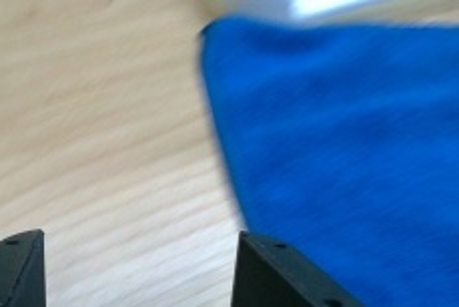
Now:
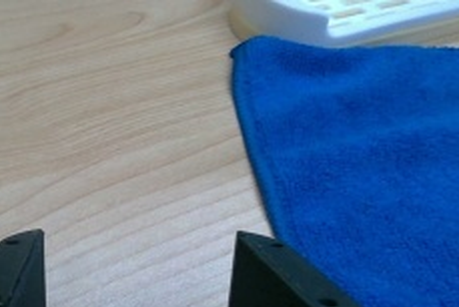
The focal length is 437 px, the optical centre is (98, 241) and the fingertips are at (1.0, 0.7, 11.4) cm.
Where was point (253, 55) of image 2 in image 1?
[221, 34]
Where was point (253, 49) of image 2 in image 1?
[220, 30]
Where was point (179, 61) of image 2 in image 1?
[147, 41]
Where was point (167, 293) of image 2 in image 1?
[145, 280]
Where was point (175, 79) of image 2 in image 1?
[143, 60]
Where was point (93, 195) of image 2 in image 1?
[60, 178]
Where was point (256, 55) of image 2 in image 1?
[224, 34]
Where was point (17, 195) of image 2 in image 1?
out of view
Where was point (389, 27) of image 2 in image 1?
[358, 2]
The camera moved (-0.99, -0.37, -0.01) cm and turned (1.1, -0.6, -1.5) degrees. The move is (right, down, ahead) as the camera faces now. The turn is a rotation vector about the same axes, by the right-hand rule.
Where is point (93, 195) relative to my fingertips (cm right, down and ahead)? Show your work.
In image 1: (60, 178)
Lens distortion: small
With the camera's turn undone = (60, 178) rotated by (-1.1, 0.6, 1.5) degrees = (66, 186)
Shift in x = 66 − 93 = -27 px
Pixels from centre = 66 − 98 = -32 px
Depth = (focal length × move right − pixels from centre × move ahead) ÷ shift = (437 × (-0.99) − (-32) × (-0.01)) ÷ (-27) = (-432.63 − 0.32) ÷ (-27) = -432.95 ÷ (-27) = 16.0 cm
Right of the camera = (x − centre x) × depth ÷ focal length = (93 − 98) × 16.0 ÷ 437 = -0.2 cm
Down from the camera = (y − centre y) × depth ÷ focal length = (195 − 241) × 16.0 ÷ 437 = -1.7 cm
From the fingertips = (right, down, depth) − fingertips = (-0.2, -1.7, 16.0) − (1.0, 0.7, 11.4) = (-1.2, -2.4, 4.6) cm
If I closed now, would that point be between the fingertips? no
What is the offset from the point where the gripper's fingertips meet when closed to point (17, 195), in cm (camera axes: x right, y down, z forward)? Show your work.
In image 1: out of view, so can't triangulate
Estimated depth ≈ 15.8 cm
Right of the camera = (x − centre x) × depth ÷ focal length = (17 − 98) × 15.8 ÷ 437 = -2.9 cm
Down from the camera = (y − centre y) × depth ÷ focal length = (195 − 241) × 15.8 ÷ 437 = -1.7 cm
From the fingertips = (right, down, depth) − fingertips = (-2.9, -1.7, 15.8) − (1.0, 0.7, 11.4) = (-3.9, -2.4, 4.4) cm
If I closed now, would that point be between the fingertips? no
